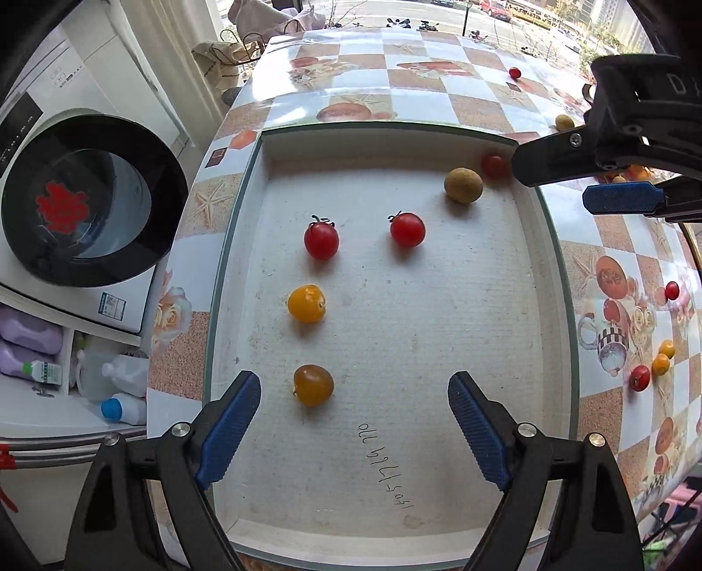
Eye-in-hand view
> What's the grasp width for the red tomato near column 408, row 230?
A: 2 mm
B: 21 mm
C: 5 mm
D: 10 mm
B: 21 mm
